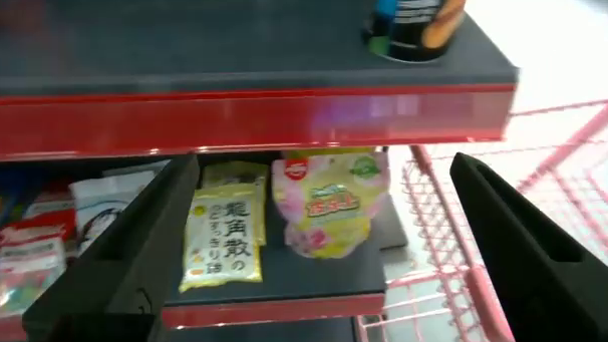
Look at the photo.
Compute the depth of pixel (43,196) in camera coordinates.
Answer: It's about 63.4cm away.
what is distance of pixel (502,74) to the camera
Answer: That's 21.1cm.
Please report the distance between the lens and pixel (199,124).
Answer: Pixel (199,124) sits about 20.8cm away.
